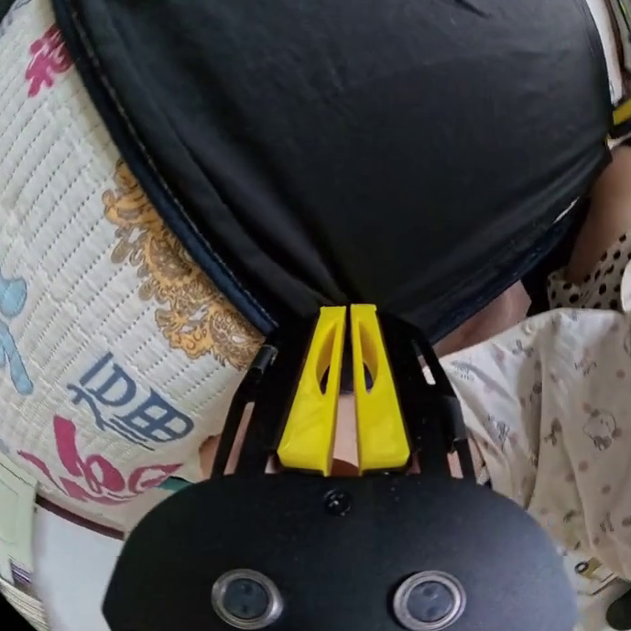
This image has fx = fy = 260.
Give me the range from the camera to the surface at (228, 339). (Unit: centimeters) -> It's about 18.1 cm away.
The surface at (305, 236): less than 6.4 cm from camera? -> nope
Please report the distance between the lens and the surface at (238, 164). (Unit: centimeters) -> The camera is 12.2 cm from the surface at (238, 164).
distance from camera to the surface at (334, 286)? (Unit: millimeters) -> Its depth is about 178 mm.
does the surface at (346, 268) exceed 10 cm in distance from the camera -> yep
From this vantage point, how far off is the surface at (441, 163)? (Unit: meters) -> 0.143 m from the camera.
